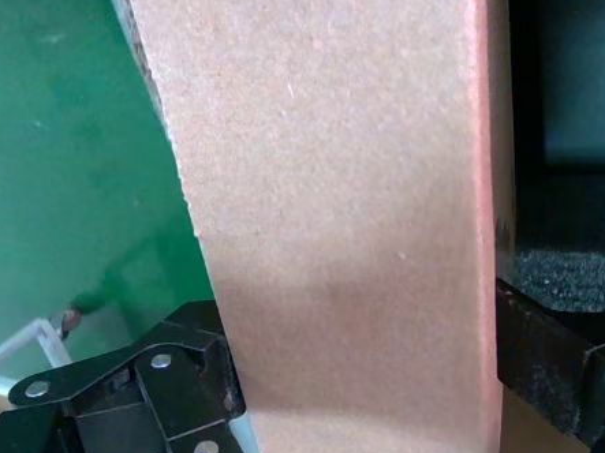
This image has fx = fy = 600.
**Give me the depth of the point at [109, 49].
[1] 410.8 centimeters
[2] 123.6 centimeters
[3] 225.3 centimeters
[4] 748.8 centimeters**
2

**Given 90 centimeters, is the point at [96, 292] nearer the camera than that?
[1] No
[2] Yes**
1

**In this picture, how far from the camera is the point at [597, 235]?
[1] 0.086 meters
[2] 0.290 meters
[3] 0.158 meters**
2

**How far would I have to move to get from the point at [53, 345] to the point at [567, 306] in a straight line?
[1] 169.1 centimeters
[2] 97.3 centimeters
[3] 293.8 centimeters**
1

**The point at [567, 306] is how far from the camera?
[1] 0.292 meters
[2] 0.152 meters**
1

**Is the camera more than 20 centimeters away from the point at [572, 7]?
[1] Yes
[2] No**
1

